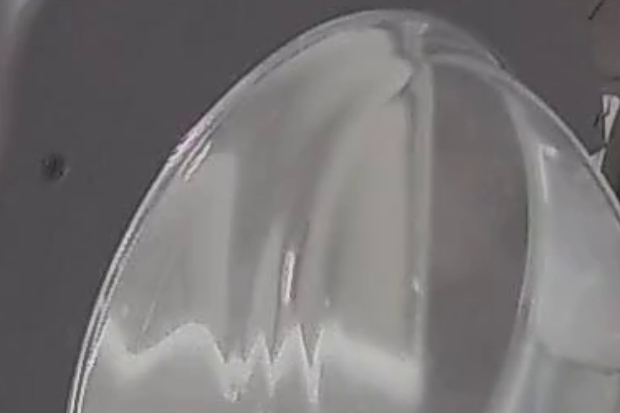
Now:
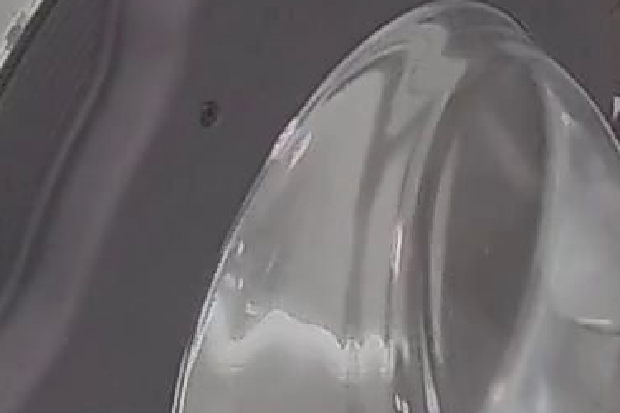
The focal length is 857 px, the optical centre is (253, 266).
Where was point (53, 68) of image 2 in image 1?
out of view
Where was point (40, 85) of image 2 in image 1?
out of view
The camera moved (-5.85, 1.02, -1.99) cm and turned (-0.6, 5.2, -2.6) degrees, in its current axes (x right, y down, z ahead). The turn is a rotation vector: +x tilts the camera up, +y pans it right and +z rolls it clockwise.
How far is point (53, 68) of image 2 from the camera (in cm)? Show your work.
Match in image 1: out of view, so can't triangulate
Depth ≈ 22.1 cm
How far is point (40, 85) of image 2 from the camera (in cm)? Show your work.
Match in image 1: out of view, so can't triangulate
Depth ≈ 22.0 cm
